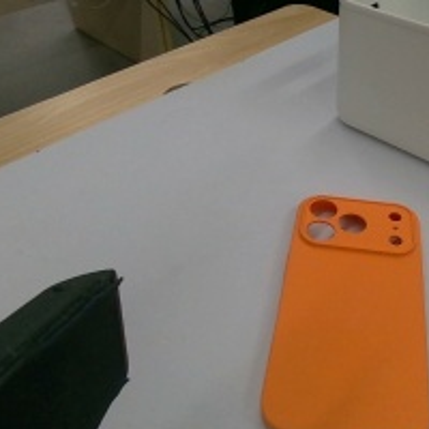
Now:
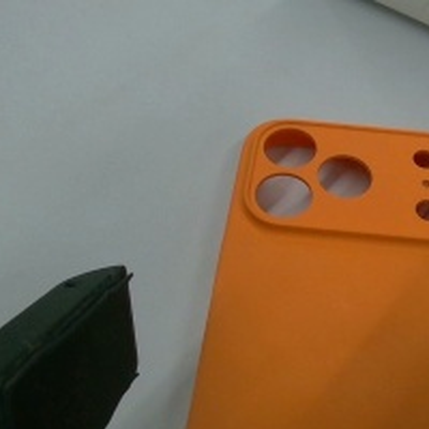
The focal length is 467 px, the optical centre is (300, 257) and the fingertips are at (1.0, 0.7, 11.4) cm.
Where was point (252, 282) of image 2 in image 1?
[304, 269]
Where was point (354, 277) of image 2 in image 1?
[357, 269]
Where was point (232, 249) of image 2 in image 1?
[294, 256]
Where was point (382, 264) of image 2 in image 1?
[371, 264]
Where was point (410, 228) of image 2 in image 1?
[386, 247]
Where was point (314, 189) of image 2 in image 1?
[336, 229]
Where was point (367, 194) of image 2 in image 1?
[364, 231]
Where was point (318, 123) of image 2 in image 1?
[338, 197]
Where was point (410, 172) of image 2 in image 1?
[387, 222]
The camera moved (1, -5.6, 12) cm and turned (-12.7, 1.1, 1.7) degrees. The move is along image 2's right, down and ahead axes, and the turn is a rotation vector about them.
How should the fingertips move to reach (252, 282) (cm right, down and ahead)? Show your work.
Same point in image 1: (304, 269)
Lens distortion: small
Corrected for the turn = (304, 269) rotated by (12.7, -1.1, -1.7) degrees = (294, 164)
Parallax in y = 164 - 282 = -118 px
Pixels from centre = 164 - 257 = -93 px
Depth = (focal length · move down - pixels from centre · move ahead) / parallax = (467 · (-5.6) - (-93) · 12) / (-118) = (-2615.2 - (-1116)) / (-118) = -1499.2 / (-118) = 12.7 cm
Right of the camera = (x - centre x) · depth / focal length = (252 - 300) · 12.7 / 467 = -1.3 cm
Down from the camera = (y - centre y) · depth / focal length = (282 - 257) · 12.7 / 467 = 0.7 cm
From the fingertips = (right, down, depth) - fingertips = (-1.3, 0.7, 12.7) - (1.0, 0.7, 11.4) = (-2.3, 0.0, 1.3) cm
Would closing now pinch that exact spot? maybe
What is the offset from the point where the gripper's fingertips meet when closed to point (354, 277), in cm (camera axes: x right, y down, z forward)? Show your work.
Same point in image 1: (357, 269)
Lens distortion: small
Corrected for the turn = (357, 269) rotated by (12.7, -1.1, -1.7) degrees = (348, 163)
Parallax in y = 163 - 277 = -114 px
Pixels from centre = 163 - 257 = -94 px
Depth = (focal length · move down - pixels from centre · move ahead) / parallax = (467 · (-5.6) - (-94) · 12) / (-114) = (-2615.2 - (-1128)) / (-114) = -1487.2 / (-114) = 13.0 cm
Right of the camera = (x - centre x) · depth / focal length = (354 - 300) · 13.0 / 467 = 1.5 cm
Down from the camera = (y - centre y) · depth / focal length = (277 - 257) · 13.0 / 467 = 0.6 cm
From the fingertips = (right, down, depth) - fingertips = (1.5, 0.6, 13.0) - (1.0, 0.7, 11.4) = (0.5, -0.1, 1.6) cm
Would closing now pinch that exact spot? no
